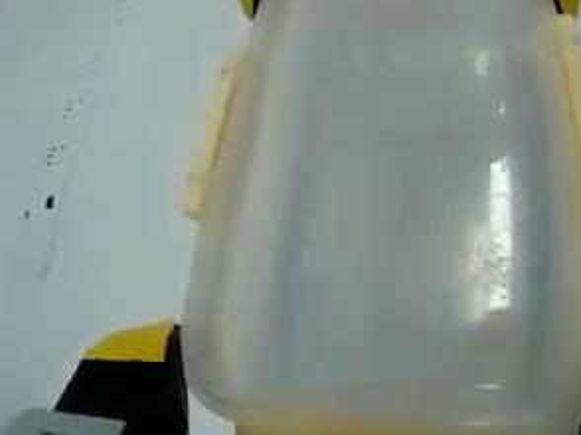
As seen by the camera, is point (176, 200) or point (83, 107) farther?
point (83, 107)

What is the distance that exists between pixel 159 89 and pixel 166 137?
4.4 cm

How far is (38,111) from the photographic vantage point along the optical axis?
34.3 centimetres

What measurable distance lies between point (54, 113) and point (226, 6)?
18.7cm

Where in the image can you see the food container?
[398, 216]

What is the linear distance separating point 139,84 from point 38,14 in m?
0.355

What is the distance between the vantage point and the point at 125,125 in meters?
0.269

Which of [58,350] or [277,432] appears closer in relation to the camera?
[277,432]

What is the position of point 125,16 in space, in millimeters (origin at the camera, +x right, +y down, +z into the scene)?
(-159, -169, 329)

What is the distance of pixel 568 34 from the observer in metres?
0.094

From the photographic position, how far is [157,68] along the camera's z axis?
276 millimetres

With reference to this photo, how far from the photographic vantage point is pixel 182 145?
23.8 centimetres

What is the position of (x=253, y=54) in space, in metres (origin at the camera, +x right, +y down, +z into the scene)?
(-0.014, -0.056, 0.138)

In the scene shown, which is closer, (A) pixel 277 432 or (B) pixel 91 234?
(A) pixel 277 432

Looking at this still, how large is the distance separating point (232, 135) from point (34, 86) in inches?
14.39

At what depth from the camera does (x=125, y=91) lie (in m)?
0.283

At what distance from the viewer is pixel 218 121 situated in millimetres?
135

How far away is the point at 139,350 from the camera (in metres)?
0.098
